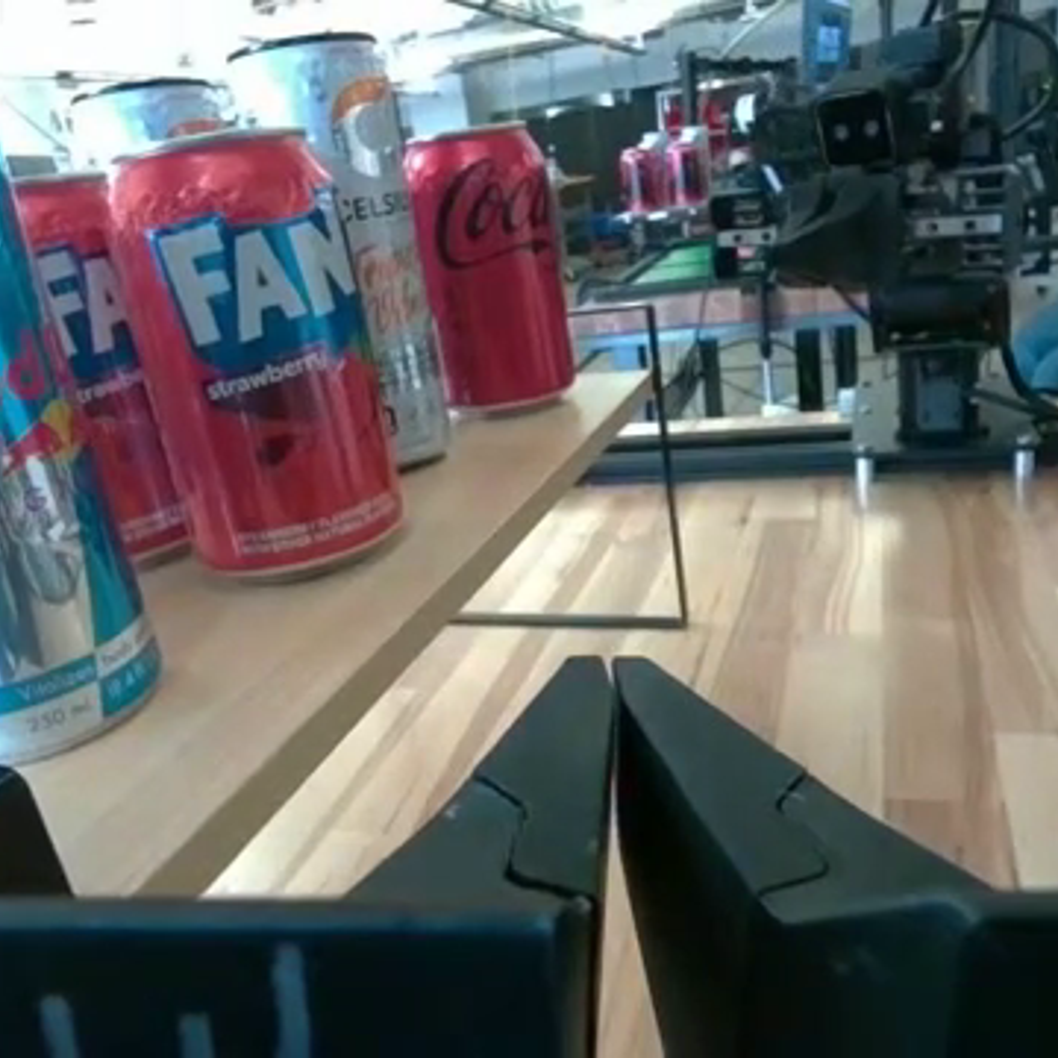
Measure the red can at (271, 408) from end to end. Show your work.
Actual span ≈ 11.5 cm
Edges: (203, 136), (311, 567)
Apparent span = sqrt((311 - 203)^2 + (567 - 136)^2) = 444 px
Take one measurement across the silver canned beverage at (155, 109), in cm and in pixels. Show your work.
Actual span ≈ 5.6 cm
Edges: (75, 136), (221, 88)
Apparent span = sqrt((221 - 75)^2 + (136 - 88)^2) = 154 px
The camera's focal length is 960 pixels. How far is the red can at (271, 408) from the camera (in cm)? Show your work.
Depth = focal length * actual span / apparent span = 960 * 11.5 / 444 = 24.9 cm
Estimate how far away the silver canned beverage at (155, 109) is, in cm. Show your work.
Depth = focal length * actual span / apparent span = 960 * 5.6 / 154 = 34.9 cm
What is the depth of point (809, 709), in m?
0.438
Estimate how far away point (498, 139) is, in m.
0.401
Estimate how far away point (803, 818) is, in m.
0.067
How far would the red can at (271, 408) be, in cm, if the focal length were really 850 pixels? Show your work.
Depth = focal length * actual span / apparent span = 850 * 11.5 / 444 = 22.0 cm
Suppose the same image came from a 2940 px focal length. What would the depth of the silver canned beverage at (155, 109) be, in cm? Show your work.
Depth = focal length * actual span / apparent span = 2940 * 5.6 / 154 = 106.9 cm
